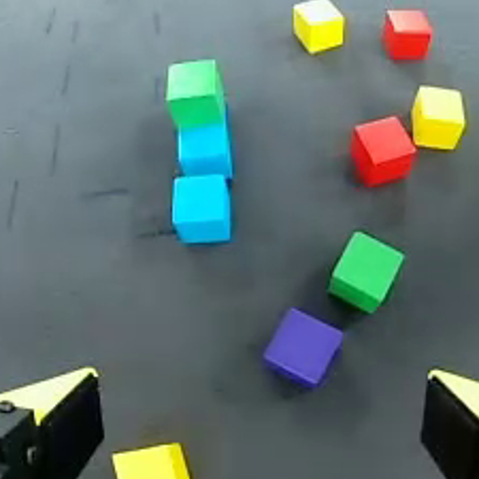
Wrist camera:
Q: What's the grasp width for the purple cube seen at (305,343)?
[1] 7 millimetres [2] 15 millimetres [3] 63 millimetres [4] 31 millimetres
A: [4] 31 millimetres
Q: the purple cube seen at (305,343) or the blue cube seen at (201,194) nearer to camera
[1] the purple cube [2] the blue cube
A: [1] the purple cube
